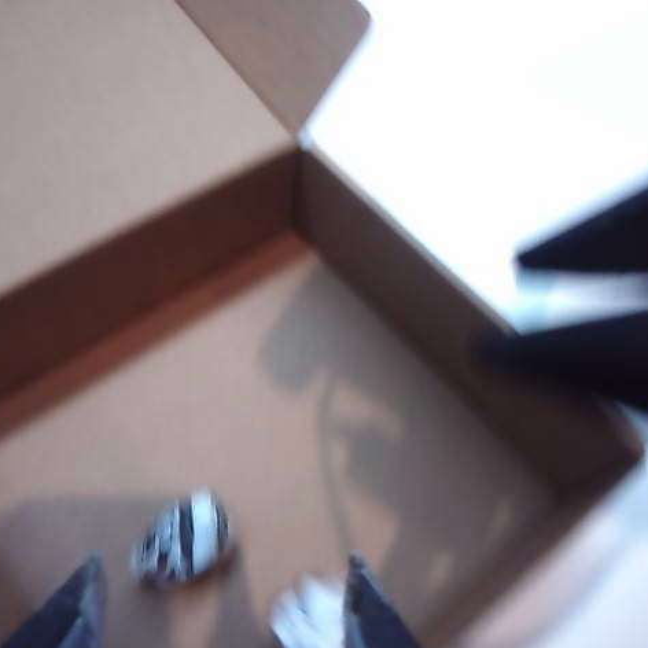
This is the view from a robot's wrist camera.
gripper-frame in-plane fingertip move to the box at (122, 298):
65 millimetres left, then 43 millimetres down
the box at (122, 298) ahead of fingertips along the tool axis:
187 millimetres
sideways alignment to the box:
65 millimetres left
